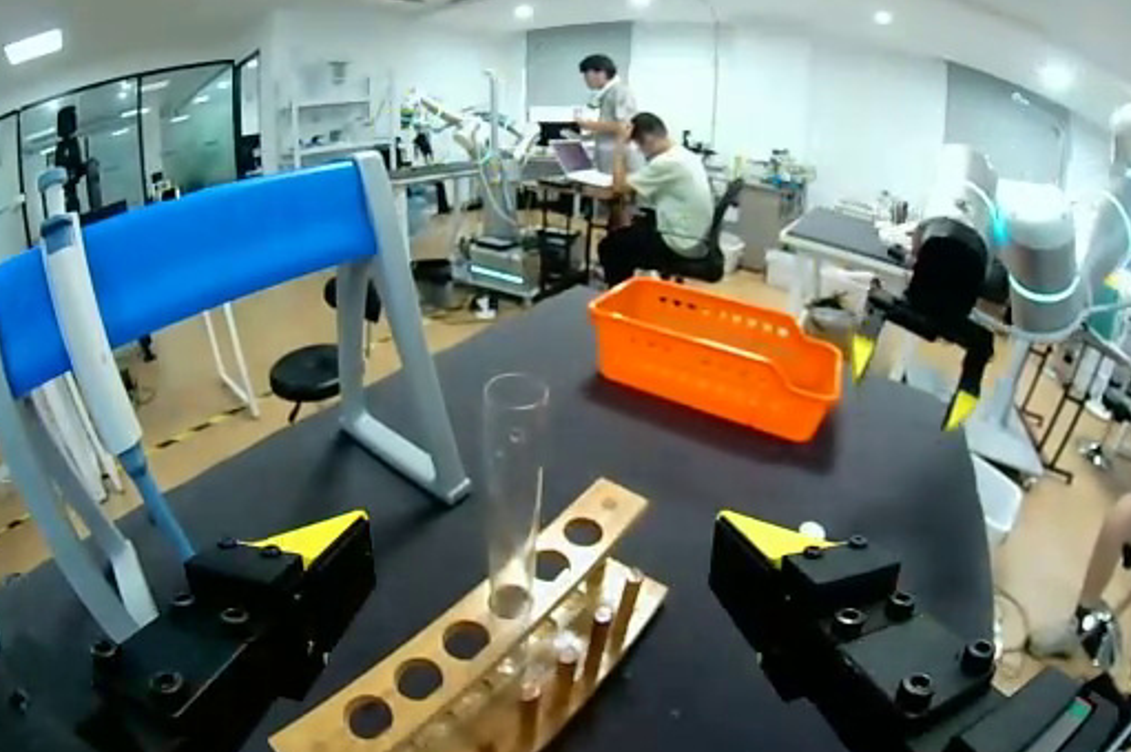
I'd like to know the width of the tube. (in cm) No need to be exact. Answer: 2 cm
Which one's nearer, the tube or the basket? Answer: the tube
